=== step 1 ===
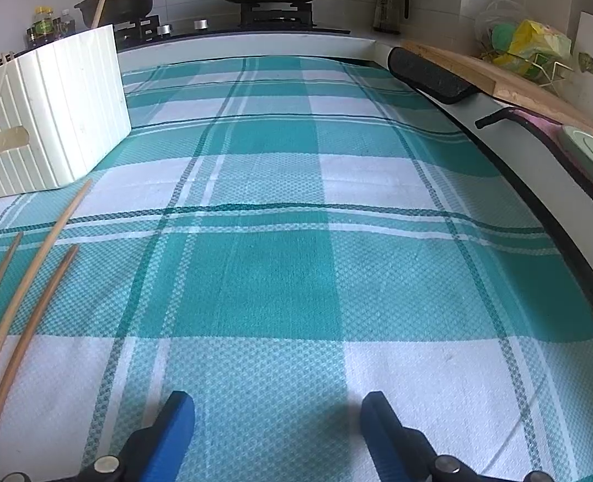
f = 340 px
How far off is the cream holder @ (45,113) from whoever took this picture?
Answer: About 19.8 cm
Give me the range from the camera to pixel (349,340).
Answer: About 13.8 cm
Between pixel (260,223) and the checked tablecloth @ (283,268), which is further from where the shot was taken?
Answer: Pixel (260,223)
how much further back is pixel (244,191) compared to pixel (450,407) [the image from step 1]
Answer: About 11.0 cm
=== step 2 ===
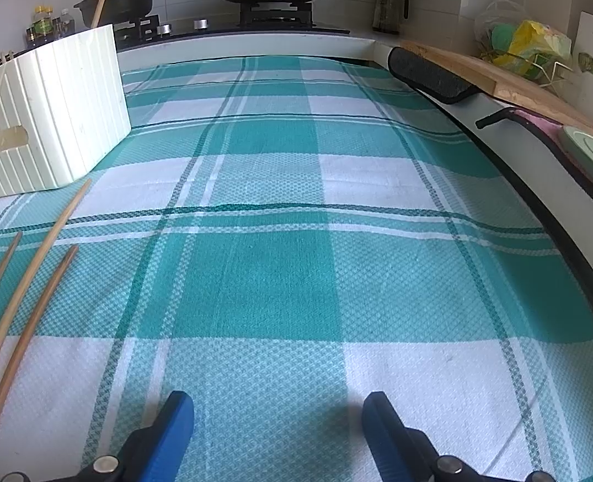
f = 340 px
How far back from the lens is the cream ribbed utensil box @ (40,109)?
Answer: About 19.3 cm
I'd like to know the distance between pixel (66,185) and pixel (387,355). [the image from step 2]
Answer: About 27.8 cm
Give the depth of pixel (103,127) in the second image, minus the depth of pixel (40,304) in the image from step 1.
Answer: 12.5 cm
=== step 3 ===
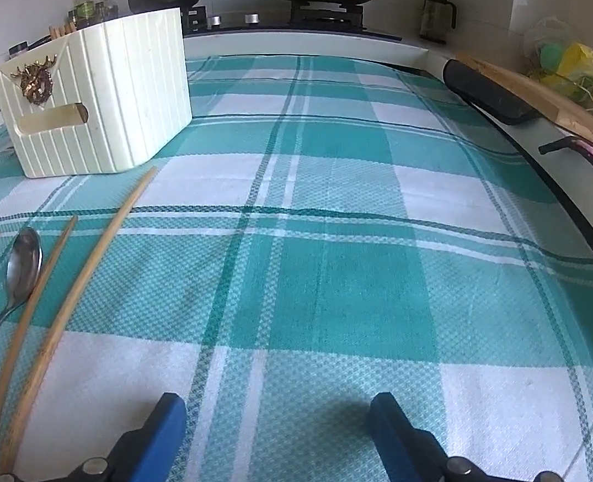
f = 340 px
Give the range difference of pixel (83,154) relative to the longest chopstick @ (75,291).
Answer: About 9.0 cm
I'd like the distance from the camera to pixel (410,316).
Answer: About 14.8 cm
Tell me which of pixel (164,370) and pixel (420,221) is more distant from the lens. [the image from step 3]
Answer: Pixel (420,221)
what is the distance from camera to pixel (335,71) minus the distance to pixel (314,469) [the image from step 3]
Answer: About 43.5 cm
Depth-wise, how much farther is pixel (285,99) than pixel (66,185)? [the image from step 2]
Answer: About 14.9 cm
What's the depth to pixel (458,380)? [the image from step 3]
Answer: About 12.2 cm
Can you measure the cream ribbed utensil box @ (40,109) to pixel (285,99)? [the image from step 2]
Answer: About 27.4 cm
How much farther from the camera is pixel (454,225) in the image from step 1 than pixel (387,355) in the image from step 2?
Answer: 7.4 cm
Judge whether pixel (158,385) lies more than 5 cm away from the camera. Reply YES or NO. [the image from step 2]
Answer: YES
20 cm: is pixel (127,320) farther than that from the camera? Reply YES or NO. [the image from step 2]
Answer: NO
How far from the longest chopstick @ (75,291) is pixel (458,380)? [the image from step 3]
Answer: About 18.9 cm
